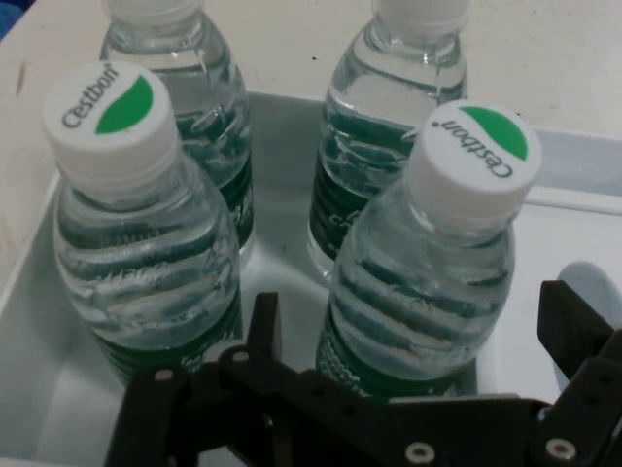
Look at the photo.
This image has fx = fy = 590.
The estimated depth of pixel (147, 136) from the camera is 147mm.
The distance from the camera to pixel (163, 449) is 103mm.
Of pixel (563, 325) and pixel (17, 149), the one sitting further away is pixel (17, 149).
From the viewpoint, pixel (20, 278) is farther than pixel (264, 371) by approximately 119mm.
